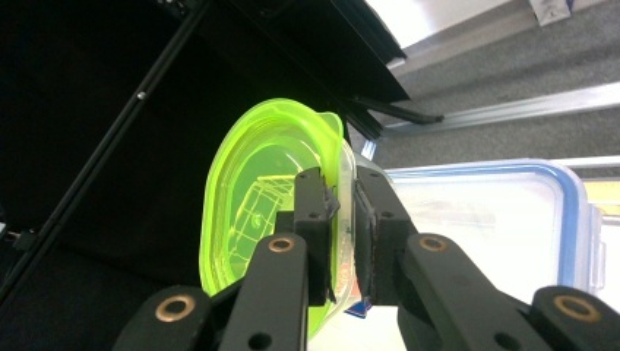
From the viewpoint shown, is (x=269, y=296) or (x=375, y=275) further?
(x=375, y=275)

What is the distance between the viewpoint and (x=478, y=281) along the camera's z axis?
0.201ft

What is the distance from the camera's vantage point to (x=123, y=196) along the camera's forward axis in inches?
41.30

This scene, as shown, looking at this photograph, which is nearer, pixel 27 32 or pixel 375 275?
pixel 375 275

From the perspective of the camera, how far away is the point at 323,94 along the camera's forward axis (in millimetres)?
1511

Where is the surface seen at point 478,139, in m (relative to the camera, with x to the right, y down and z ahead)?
(0.649, -0.136, 1.213)

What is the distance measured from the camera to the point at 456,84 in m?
1.443

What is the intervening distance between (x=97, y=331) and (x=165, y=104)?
76.9 cm

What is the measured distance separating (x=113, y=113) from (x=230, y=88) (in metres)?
0.426

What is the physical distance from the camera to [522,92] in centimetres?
118.0

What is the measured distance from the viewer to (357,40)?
134.0cm

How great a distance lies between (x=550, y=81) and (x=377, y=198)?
1.377m

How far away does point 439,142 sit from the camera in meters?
1.341

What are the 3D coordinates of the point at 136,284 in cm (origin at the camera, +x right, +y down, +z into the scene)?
(-59.7, 37.9, 109.3)

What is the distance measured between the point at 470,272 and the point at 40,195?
1.153 m

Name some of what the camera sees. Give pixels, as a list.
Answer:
- green bowl [249, 198]
- box lid [497, 220]

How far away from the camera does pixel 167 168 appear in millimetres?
1131

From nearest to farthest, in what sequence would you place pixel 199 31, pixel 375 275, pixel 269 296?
1. pixel 269 296
2. pixel 375 275
3. pixel 199 31
